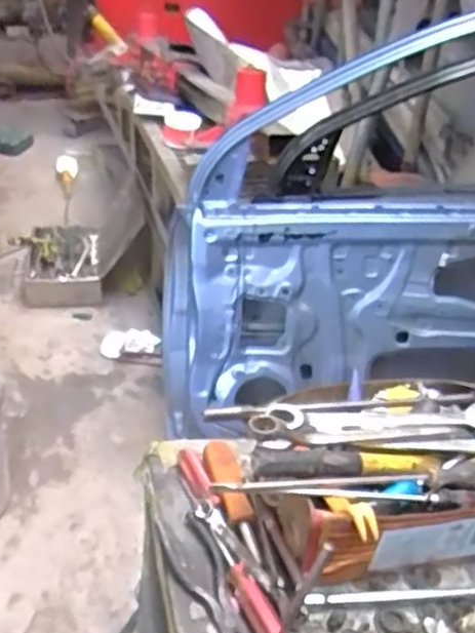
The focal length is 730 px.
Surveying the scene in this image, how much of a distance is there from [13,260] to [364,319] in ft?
4.234

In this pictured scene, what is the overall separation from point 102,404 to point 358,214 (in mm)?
852

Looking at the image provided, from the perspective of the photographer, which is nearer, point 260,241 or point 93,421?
point 260,241

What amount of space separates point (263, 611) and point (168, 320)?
123.2cm

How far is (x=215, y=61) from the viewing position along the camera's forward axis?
7.612 feet

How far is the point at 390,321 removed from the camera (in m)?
1.672

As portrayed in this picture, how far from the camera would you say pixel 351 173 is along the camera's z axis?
2.413 metres

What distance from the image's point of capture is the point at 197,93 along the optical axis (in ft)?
7.715

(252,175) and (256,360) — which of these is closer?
(256,360)

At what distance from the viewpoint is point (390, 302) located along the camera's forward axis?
5.450ft

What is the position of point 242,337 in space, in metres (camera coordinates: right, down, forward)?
(0.013, 0.050, 1.703)

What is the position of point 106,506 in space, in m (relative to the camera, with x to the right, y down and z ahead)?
(-0.301, 0.438, 1.654)

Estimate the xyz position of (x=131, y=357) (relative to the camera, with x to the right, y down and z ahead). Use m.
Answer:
(-0.306, 0.122, 2.115)

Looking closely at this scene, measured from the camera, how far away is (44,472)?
5.783ft

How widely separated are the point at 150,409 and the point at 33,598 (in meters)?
0.600

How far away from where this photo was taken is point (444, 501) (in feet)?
2.107

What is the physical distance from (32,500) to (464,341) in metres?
1.070

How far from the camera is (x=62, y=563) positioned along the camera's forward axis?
1556 mm

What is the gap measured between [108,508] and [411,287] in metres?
0.859

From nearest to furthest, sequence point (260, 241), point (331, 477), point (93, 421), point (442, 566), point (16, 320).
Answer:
point (331, 477)
point (442, 566)
point (260, 241)
point (93, 421)
point (16, 320)

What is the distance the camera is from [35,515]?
164.7 cm

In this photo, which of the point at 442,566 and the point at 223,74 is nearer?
the point at 442,566

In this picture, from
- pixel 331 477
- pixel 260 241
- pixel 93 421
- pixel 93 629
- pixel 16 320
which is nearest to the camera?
pixel 331 477
